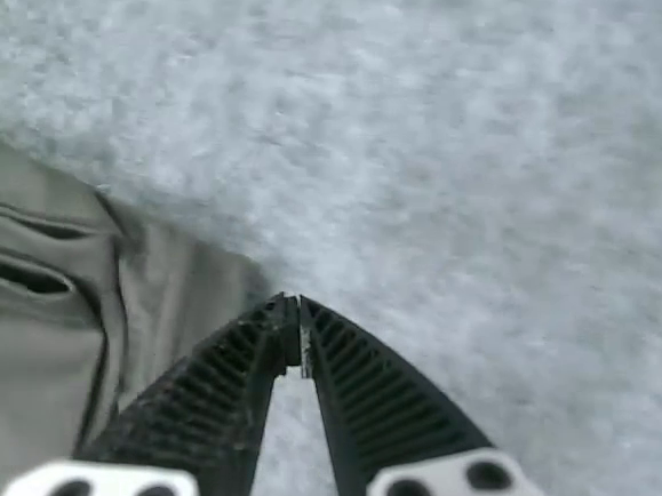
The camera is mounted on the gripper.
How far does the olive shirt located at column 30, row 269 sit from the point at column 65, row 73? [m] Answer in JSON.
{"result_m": 0.06}
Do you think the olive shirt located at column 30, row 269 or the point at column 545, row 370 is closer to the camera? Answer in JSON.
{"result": "olive shirt located at column 30, row 269"}
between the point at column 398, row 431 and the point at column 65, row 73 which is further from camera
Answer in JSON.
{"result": "point at column 65, row 73"}
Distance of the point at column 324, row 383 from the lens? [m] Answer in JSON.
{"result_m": 0.10}
